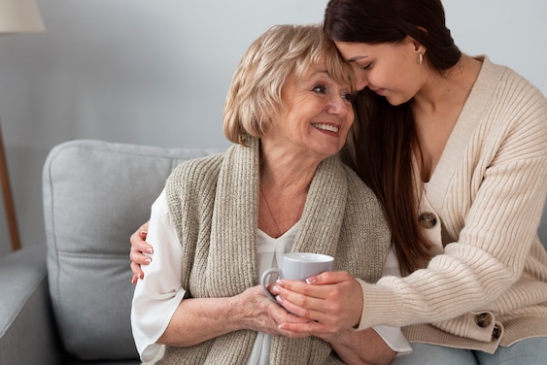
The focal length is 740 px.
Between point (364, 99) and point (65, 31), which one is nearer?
point (364, 99)

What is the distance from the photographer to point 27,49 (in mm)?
2488

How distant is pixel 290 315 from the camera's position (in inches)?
57.3

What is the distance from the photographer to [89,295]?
2.04 m

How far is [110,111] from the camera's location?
2.51 metres

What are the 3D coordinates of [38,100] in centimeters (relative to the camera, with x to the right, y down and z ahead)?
(-80, -28, 252)

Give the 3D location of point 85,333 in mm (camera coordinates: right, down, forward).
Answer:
(-515, 415, 2047)

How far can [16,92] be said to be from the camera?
253 cm

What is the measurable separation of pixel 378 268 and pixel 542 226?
698mm

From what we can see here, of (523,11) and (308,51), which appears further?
(523,11)

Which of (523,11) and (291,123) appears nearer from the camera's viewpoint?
(291,123)

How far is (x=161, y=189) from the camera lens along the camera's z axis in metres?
2.04

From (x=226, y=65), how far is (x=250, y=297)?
1106 mm

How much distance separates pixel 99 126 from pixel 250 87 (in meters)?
1.04

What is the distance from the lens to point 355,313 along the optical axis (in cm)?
147

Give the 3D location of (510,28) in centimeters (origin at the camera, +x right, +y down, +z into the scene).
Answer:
(76, -49, 237)

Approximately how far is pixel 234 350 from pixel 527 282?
0.73m

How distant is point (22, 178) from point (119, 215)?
2.48ft

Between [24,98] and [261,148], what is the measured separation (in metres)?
1.17

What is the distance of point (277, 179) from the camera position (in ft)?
5.61

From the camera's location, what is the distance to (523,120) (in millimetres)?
1652
